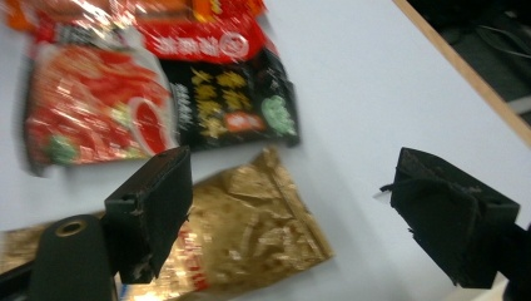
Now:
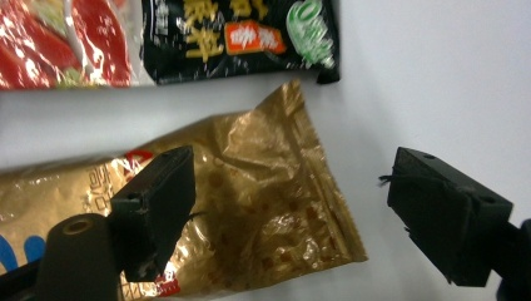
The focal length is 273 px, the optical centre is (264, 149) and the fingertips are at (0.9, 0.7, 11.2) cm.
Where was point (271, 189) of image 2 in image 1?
[263, 213]
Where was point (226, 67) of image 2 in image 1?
[227, 139]
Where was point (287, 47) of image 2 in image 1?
[265, 125]
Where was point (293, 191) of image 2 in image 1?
[279, 213]
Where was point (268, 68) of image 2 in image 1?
[255, 138]
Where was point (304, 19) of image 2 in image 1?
[273, 108]
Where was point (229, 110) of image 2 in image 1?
[232, 165]
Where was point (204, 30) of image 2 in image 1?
[211, 119]
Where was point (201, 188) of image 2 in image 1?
[217, 214]
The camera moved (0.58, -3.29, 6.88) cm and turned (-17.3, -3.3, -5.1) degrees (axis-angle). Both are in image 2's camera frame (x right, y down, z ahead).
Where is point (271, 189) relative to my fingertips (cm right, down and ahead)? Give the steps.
Same point in image 1: (263, 213)
Lens distortion: small
With the camera's turn undone = (263, 213) rotated by (17.3, 3.3, 5.1) degrees = (277, 130)
Shift in y = 130 - 189 = -59 px
Pixels from centre = 130 - 149 = -19 px
Depth = (focal length × move down - pixels from centre × move ahead) / shift = (273 × (-3.29) - (-19) × 6.88) / (-59) = (-898.17 - (-130.72)) / (-59) = -767.45 / (-59) = 13.0 cm
Right of the camera = (x - centre x) × depth / focal length = (271 - 264) × 13.0 / 273 = 0.3 cm
Down from the camera = (y - centre y) × depth / focal length = (189 - 149) × 13.0 / 273 = 1.9 cm
Offset = (right, down, depth) - fingertips = (0.3, 1.9, 13.0) - (0.9, 0.7, 11.2) = (-0.6, 1.2, 1.8) cm
Between the fingers? maybe
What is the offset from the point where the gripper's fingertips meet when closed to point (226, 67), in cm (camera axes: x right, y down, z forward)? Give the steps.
Same point in image 1: (227, 139)
Lens distortion: small
With the camera's turn undone = (227, 139) rotated by (17.3, 3.3, 5.1) degrees = (246, 50)
Shift in x = 246 - 226 = 20 px
Pixels from centre = 246 - 264 = -18 px
Depth = (focal length × move right - pixels from centre × move ahead) / shift = (273 × 0.58 - (-18) × 6.88) / 20 = (158.34 - (-123.84)) / 20 = 282.18 / 20 = 14.1 cm
Right of the camera = (x - centre x) × depth / focal length = (226 - 264) × 14.1 / 273 = -2.0 cm
Down from the camera = (y - centre y) × depth / focal length = (67 - 149) × 14.1 / 273 = -4.2 cm
Offset = (right, down, depth) - fingertips = (-2.0, -4.2, 14.1) - (0.9, 0.7, 11.2) = (-2.9, -4.9, 2.9) cm
Between the fingers? no
